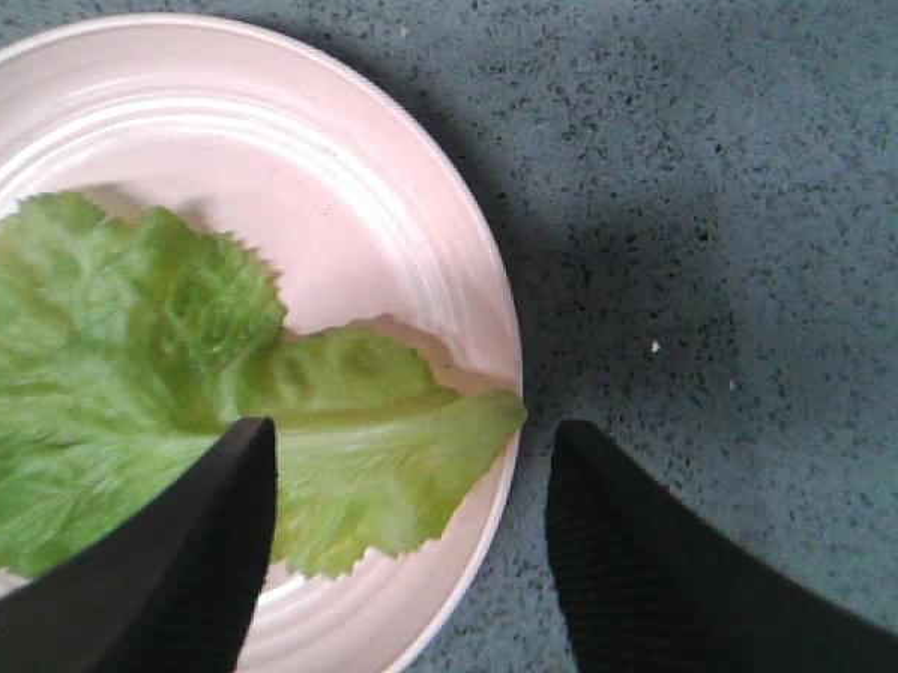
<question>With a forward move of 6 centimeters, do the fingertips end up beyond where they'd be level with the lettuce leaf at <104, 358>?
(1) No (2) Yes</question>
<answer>(1)</answer>
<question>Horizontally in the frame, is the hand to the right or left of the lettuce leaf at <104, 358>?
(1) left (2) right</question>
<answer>(2)</answer>
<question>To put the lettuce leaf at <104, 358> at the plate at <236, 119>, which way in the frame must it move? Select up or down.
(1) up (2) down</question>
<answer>(1)</answer>
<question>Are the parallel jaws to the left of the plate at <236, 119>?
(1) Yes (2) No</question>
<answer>(2)</answer>
